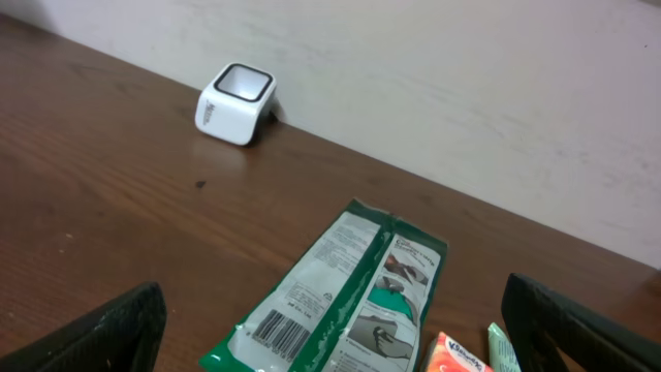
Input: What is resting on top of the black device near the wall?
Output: The device near the wall is white, not black, and nothing is resting on top of it.
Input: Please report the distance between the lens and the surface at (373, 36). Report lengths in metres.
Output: 0.525 meters
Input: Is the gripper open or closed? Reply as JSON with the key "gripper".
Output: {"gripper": "open"}
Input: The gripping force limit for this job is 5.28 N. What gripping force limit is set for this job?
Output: 5.28 N
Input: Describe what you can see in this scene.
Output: A brown wooden surface sits against a plain pale wall. A green and white package with a barcode and small pictures lies near the middle, and a small white device with a dark-rimmed square face stands near the wall. Two dark gripper fingers come in from the lower corners, with a couple of small items partly visible near the right one.
